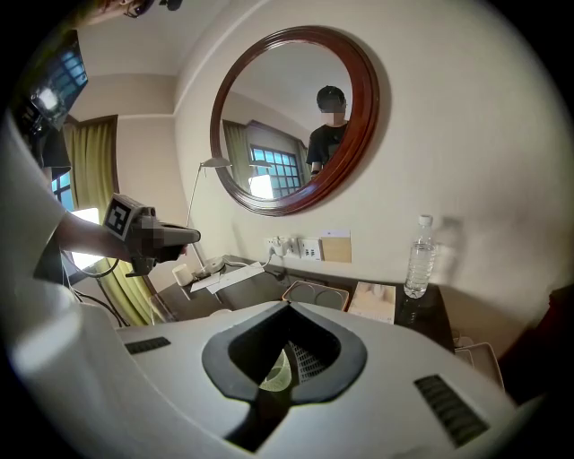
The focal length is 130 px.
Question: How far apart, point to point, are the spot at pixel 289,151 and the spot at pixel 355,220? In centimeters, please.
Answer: 31.4 cm

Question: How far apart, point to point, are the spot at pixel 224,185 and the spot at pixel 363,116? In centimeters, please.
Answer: 66.1 cm

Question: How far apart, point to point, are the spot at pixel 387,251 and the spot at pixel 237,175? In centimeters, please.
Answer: 69.4 cm

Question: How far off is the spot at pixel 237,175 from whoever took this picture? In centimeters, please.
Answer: 60.9 cm

